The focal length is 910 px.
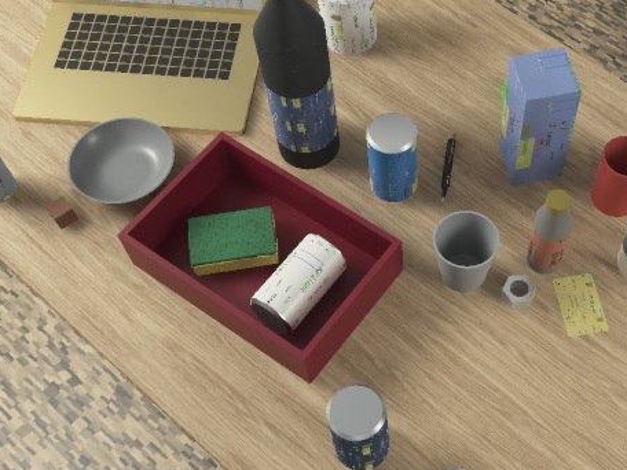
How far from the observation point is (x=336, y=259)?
3.832 feet

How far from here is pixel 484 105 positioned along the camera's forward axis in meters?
1.345

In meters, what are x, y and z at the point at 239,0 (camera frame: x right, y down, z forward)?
(-0.110, -0.360, 1.450)

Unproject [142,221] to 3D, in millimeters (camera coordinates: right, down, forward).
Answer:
(-217, -16, 1211)

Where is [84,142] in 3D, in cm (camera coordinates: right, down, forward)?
(-31.7, -12.9, 134.1)

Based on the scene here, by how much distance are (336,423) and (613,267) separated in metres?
0.455

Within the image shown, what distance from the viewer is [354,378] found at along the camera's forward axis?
1.142m

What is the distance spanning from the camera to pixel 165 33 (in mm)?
1456

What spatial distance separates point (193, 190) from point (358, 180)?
0.226 meters

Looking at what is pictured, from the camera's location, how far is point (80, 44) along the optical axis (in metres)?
1.458

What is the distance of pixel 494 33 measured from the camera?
4.641 ft

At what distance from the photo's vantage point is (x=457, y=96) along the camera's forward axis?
1.357 m

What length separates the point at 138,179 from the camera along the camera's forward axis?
1.328 m

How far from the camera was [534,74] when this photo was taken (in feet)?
3.694
